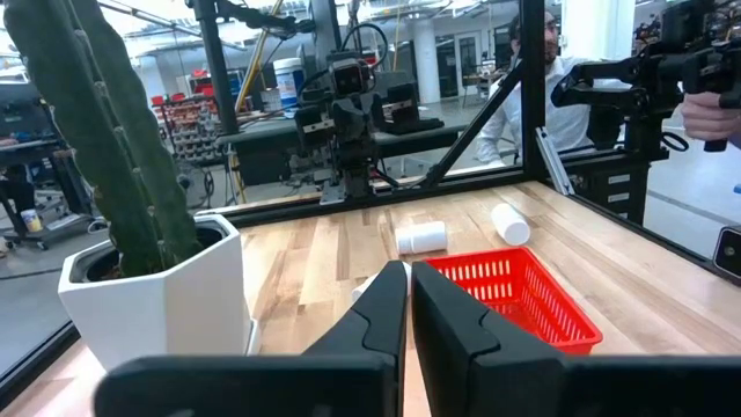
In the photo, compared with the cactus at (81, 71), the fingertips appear lower.
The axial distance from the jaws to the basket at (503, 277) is 25.6 centimetres.
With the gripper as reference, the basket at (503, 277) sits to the right.
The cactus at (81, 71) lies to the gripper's left.
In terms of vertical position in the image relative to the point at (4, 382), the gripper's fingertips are further up.
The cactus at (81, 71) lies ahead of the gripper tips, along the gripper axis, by 17.4 centimetres.
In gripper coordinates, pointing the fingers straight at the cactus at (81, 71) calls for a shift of 21.1 centimetres left and 5.9 centimetres up.
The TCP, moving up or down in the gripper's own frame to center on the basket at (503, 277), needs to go 14.7 centimetres down.
